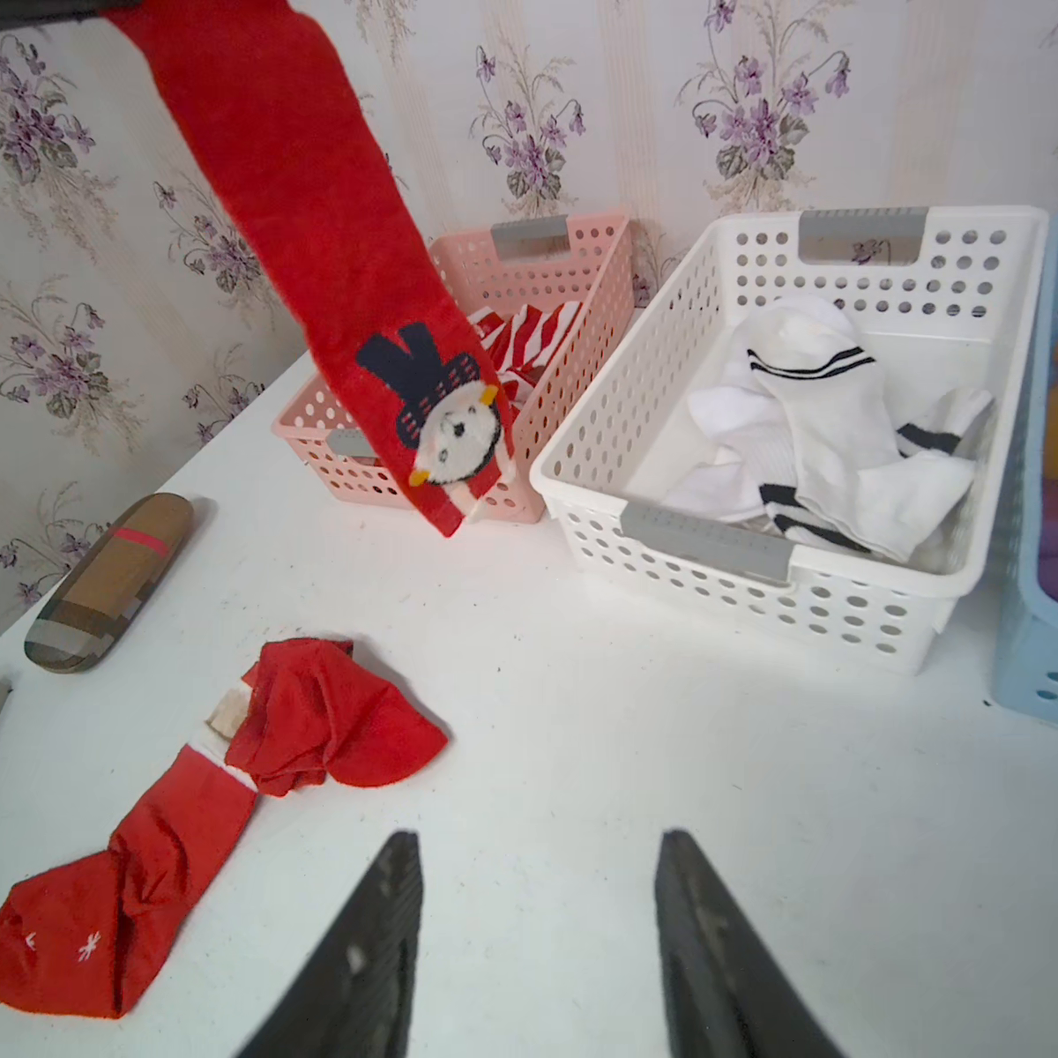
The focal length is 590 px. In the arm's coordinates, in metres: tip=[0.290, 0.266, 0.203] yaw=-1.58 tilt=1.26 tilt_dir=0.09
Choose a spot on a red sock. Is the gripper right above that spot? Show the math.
Red sock: at (249, 75)
Where the gripper would land: (674, 1039)
Gap right in the picture ≈ -0.075 m
Gap up in the picture ≈ 0.209 m
Picture right, in the arm's axes = (cos(yaw), sin(yaw)) = (cos(-1.58), sin(-1.58)) = (-0.009, -1.000)
Picture up, in the arm's axes = (-sin(yaw), cos(yaw)) = (1.000, -0.009)
Move = gap right * picture right + gap up * picture up = -0.075 * (-0.009, -1.000) + 0.209 * (1.000, -0.009) = (0.210, 0.073) m
New position = tip + move = (0.290, 0.266) + (0.210, 0.073) = (0.500, 0.339) m
Length of the move = sqrt(0.210^2 + 0.073^2) = 0.222 m
Lined up (within 0.02 m)? 0.222 >= 0.02, so no
